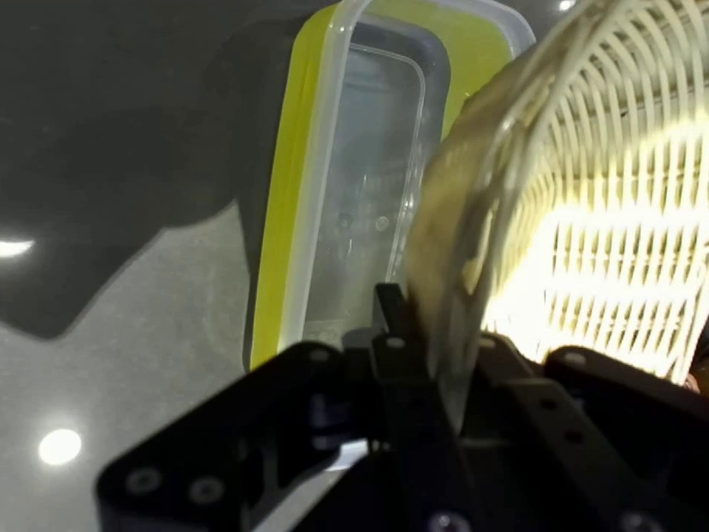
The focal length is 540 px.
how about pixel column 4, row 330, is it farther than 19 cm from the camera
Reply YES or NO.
YES

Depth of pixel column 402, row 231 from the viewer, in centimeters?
33.6

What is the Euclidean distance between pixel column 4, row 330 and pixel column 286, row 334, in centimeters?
13.5

